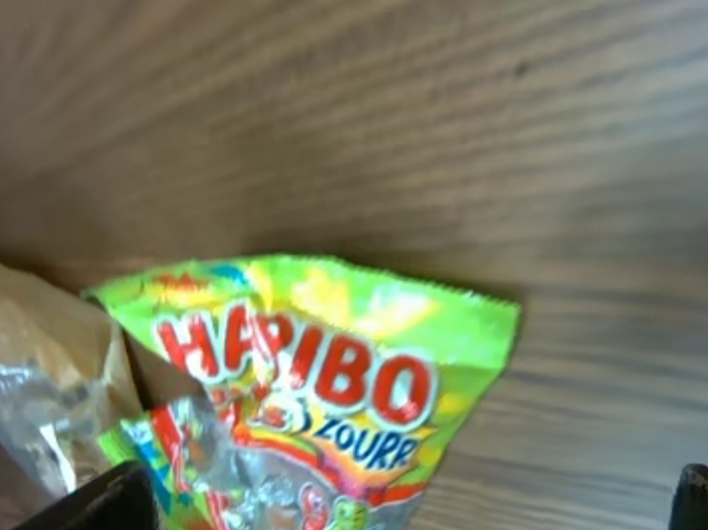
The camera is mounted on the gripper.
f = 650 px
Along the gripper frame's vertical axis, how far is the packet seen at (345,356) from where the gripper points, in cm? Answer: down: 5.0
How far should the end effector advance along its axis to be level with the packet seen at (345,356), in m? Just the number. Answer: 0.116
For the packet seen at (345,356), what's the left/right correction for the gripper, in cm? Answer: left: 2.2
